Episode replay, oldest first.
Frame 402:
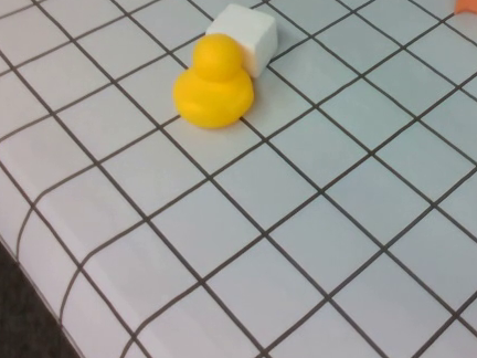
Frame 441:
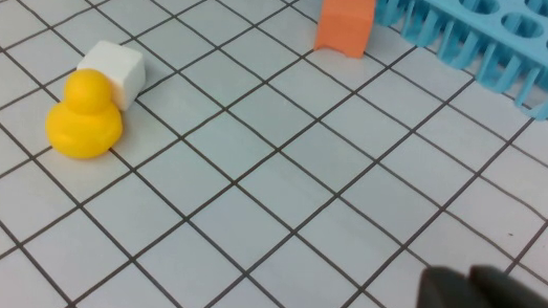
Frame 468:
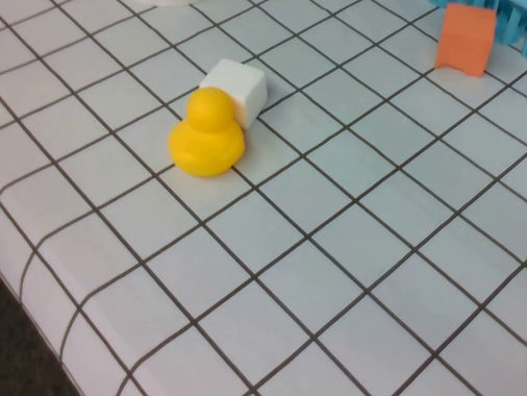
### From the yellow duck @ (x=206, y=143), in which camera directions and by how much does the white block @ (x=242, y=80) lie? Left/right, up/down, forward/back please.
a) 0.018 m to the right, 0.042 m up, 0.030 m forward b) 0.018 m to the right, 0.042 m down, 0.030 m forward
a)

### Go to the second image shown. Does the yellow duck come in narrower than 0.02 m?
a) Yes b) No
b)

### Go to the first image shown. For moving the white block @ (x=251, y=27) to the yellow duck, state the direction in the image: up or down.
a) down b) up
a)

